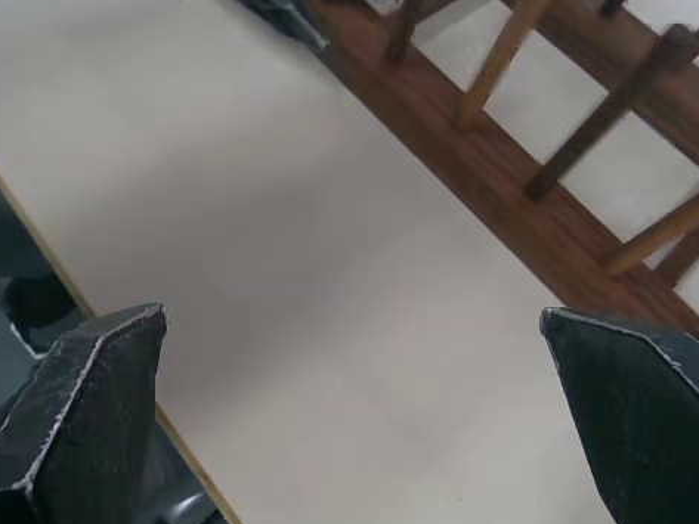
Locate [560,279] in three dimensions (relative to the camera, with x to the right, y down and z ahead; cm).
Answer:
(8.0, 0.7, 22.6)

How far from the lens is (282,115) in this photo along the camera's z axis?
0.235m

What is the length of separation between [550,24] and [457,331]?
0.506ft

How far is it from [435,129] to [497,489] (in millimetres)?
136

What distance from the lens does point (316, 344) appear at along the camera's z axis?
7.90 inches

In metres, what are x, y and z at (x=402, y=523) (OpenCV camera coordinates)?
(0.017, 0.083, 0.184)

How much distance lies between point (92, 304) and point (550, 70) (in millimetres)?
218

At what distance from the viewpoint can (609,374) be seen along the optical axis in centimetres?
8.5

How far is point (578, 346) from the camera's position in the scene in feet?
0.306

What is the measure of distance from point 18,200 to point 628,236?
0.237m

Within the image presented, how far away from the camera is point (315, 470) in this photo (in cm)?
18.5

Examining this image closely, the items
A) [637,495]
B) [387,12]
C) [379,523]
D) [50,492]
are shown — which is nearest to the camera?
[50,492]

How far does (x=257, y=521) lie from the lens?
6.91 inches

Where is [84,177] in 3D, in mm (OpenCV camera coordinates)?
(-97, -31, 206)

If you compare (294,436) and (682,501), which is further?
(294,436)

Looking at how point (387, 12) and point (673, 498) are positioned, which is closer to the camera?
point (673, 498)

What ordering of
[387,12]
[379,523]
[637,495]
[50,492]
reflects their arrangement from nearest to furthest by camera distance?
1. [50,492]
2. [637,495]
3. [379,523]
4. [387,12]

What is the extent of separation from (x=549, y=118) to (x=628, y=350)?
19.9 centimetres

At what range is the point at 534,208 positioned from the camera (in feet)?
0.754

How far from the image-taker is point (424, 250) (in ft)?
0.739

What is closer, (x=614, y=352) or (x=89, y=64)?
(x=614, y=352)

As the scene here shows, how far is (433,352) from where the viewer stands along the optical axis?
0.686ft

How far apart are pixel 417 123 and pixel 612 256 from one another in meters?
0.090
